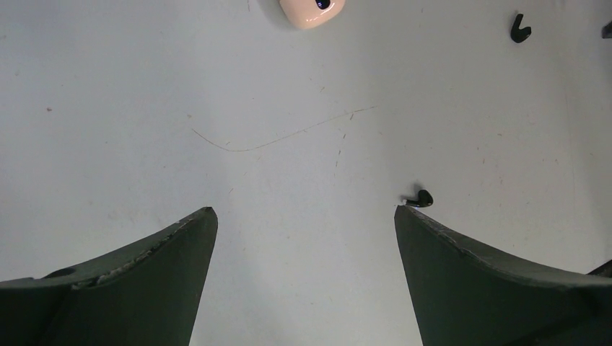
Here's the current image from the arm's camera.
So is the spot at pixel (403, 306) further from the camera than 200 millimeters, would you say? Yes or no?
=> Yes.
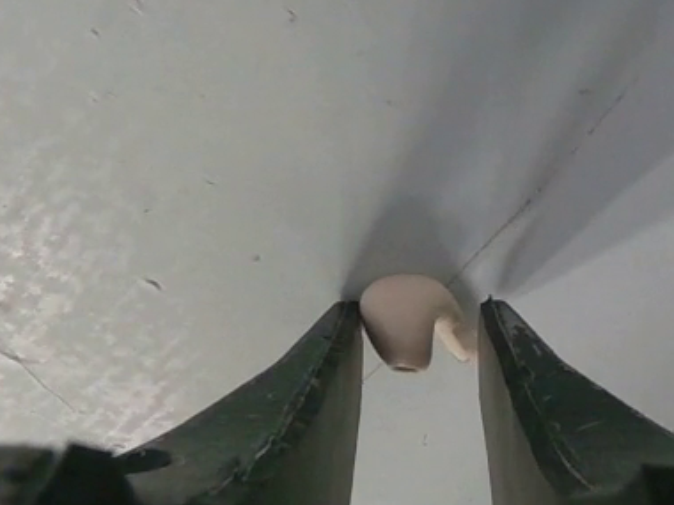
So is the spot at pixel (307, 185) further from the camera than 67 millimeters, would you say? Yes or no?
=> Yes.
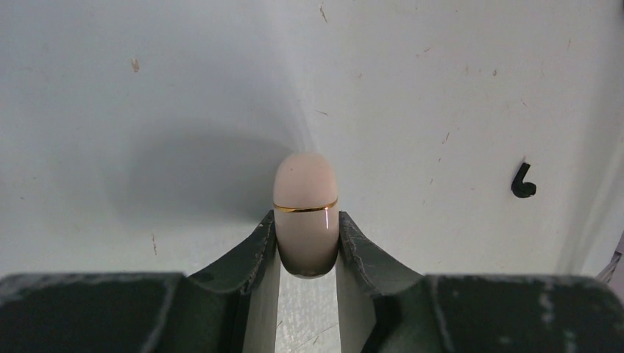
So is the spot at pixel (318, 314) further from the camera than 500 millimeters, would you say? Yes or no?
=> No.
